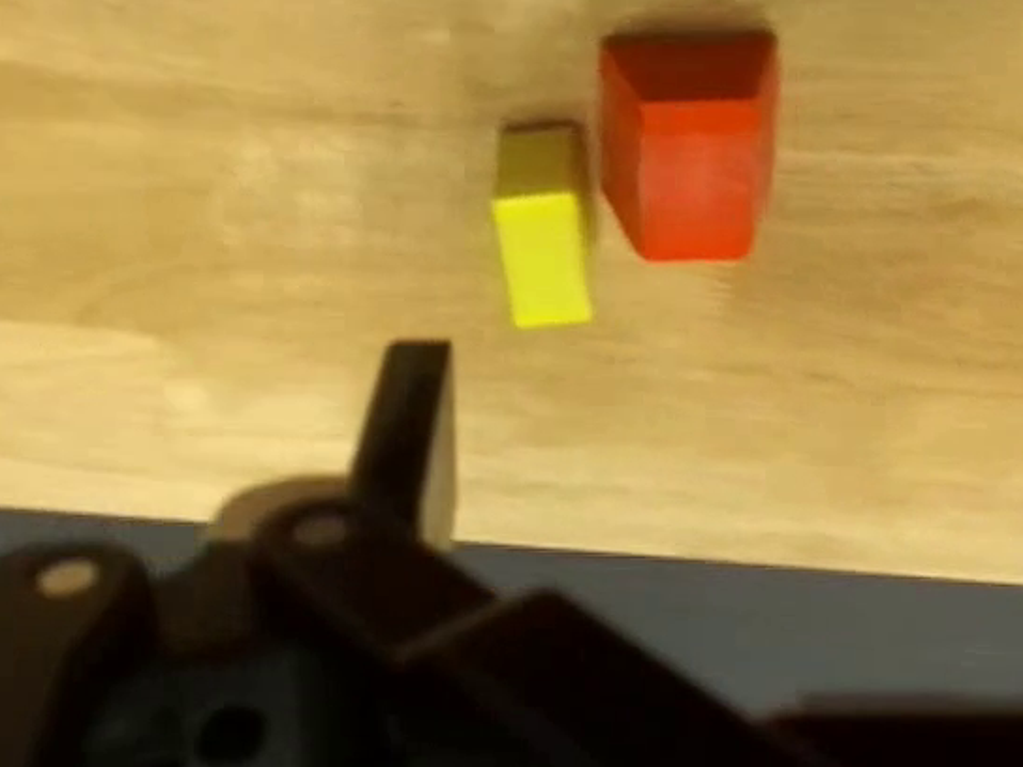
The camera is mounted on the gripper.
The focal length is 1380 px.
Question: How wide is the small yellow block @ 542,235, so I know how far to open the claw? Use a full sentence.
Answer: Side to side, the width of the small yellow block @ 542,235 is about 0.020 m.

Question: Determine the physical width of the red block @ 689,147. Tell me briefly.
Answer: The width of the red block @ 689,147 is 0.039 m.

Question: Estimate the distance from the camera to the small yellow block @ 542,235. Use a full sentence.
Answer: Looking through the camera, the small yellow block @ 542,235 is about 0.301 m away.

Question: From end to end, how long is the small yellow block @ 542,235? Use a full sentence.
Answer: The longest visible dimension of the small yellow block @ 542,235 is 0.047 m.

Question: distance between the small yellow block @ 542,235 and the red block @ 689,147? Use a full sentence.
Answer: Going straight from the small yellow block @ 542,235 to the red block @ 689,147 covers 0.039 m.

